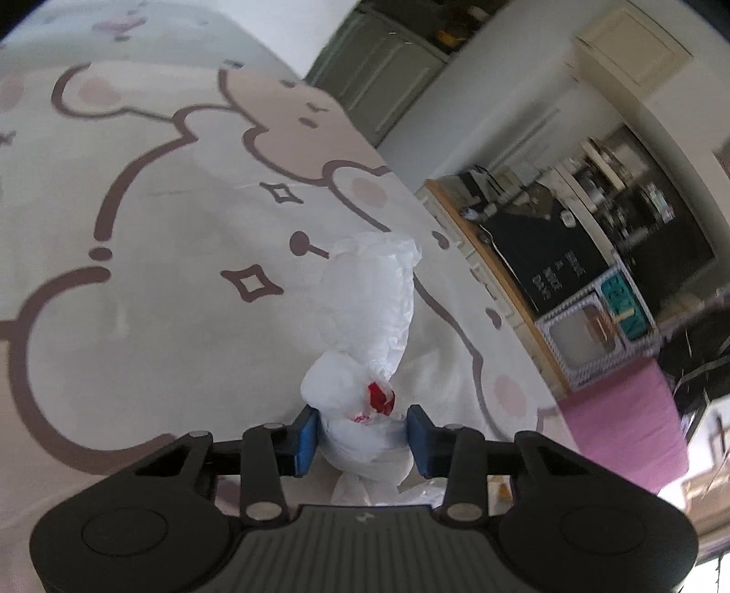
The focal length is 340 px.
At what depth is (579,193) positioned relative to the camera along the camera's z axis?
137.4 cm

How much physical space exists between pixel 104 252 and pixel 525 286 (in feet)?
6.180

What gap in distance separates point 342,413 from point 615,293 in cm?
172.7

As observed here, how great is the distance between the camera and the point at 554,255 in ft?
5.107

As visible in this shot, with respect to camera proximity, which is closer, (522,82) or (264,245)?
(264,245)

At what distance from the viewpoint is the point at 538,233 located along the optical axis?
62.61 inches

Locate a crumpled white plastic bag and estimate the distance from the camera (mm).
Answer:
(365, 319), 135 mm

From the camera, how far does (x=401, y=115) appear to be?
5.916ft

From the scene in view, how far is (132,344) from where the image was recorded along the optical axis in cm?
13.0

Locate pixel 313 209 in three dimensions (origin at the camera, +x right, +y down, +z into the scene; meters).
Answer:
(-0.039, -0.097, 0.249)

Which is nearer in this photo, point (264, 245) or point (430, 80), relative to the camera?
point (264, 245)

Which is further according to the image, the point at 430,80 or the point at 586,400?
the point at 430,80

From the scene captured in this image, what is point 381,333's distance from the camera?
13.4 centimetres

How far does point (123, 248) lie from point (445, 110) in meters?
2.011

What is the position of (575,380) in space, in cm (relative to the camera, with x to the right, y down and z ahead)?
(113.8, 24.6, 156.5)

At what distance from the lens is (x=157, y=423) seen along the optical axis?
12.2cm

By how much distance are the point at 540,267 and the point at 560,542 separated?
6.104 ft

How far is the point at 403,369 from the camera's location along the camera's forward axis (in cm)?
21.7
